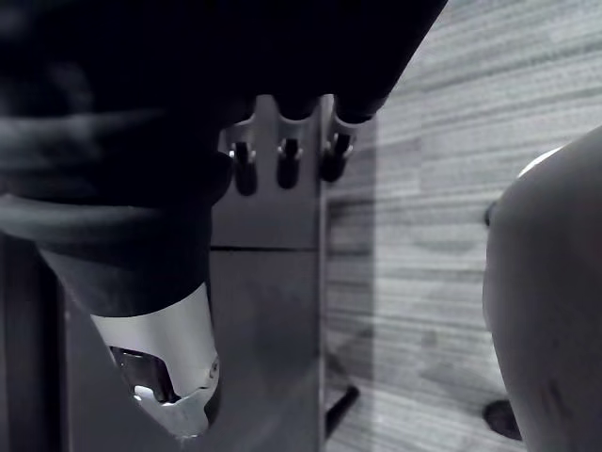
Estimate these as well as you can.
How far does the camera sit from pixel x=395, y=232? 0.571 m
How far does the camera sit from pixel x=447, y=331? 0.521 m
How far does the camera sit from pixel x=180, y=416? 0.078 m
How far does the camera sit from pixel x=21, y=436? 0.158 m
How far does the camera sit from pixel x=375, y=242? 0.596 m
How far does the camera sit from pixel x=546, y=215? 0.158 m
